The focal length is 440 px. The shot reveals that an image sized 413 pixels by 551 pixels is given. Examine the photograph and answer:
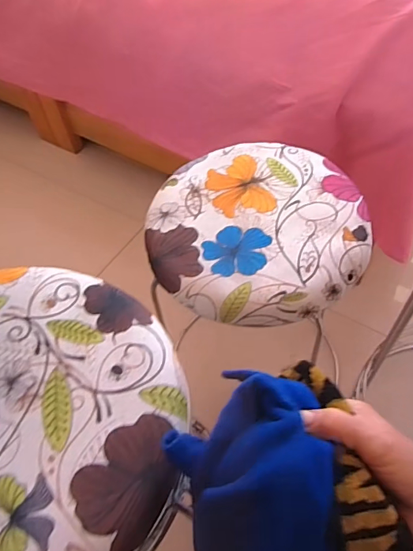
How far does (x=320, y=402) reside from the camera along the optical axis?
312 mm

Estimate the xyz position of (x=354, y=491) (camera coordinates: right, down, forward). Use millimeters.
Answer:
(90, 132, 259)

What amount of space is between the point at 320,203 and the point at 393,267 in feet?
1.539

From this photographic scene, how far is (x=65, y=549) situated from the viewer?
0.279m

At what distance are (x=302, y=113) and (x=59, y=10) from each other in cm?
56.6

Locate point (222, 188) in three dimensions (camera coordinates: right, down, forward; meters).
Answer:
(0.021, -0.110, 0.583)

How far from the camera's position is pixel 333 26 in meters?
0.683

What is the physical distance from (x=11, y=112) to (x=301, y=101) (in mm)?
1019

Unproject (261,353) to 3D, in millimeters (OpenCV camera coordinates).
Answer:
(129, 186, 1029)

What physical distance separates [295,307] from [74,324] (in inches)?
9.39

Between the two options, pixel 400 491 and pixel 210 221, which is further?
pixel 210 221

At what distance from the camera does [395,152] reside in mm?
710

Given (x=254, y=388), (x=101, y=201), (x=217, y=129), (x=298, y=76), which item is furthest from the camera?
(x=101, y=201)

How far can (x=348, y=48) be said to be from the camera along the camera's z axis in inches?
26.76

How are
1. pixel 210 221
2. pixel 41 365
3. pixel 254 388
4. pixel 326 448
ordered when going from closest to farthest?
pixel 326 448 < pixel 254 388 < pixel 41 365 < pixel 210 221

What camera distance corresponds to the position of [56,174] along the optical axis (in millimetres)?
1248

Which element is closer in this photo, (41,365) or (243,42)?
(41,365)

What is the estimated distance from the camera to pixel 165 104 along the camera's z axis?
36.25 inches

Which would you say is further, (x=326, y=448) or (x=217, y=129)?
(x=217, y=129)

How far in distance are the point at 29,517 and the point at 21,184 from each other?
109.7 cm

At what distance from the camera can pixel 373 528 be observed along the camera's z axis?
0.252m

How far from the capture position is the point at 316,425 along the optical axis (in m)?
0.281

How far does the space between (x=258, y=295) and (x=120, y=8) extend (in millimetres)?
671
